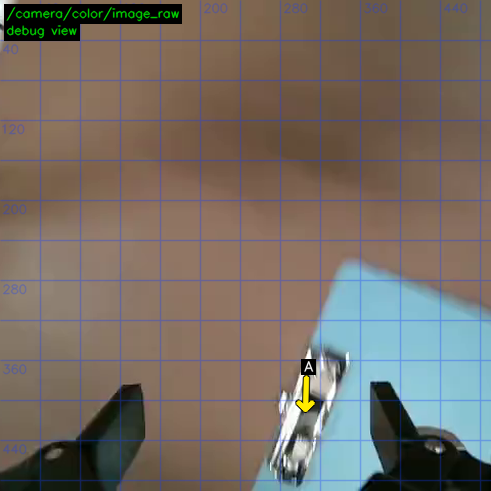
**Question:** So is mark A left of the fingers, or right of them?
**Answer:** Right.

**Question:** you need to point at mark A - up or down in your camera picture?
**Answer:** Down.

